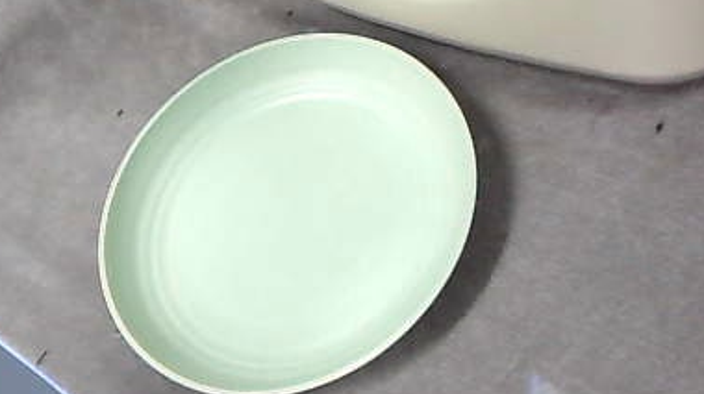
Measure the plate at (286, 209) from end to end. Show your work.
True size: about 19.8 cm
Edge pixels: (143, 361), (431, 73)
Apparent size = sqrt((431 - 143)^2 + (361 - 73)^2) = 407 px
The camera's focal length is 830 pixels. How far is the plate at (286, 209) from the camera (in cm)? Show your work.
Depth = focal length * true size / apparent size = 830 * 19.8 / 407 = 40.4 cm
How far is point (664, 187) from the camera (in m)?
0.36
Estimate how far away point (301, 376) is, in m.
0.38
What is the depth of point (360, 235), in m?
0.41
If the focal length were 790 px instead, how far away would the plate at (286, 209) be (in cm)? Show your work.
Depth = focal length * true size / apparent size = 790 * 19.8 / 407 = 38.4 cm
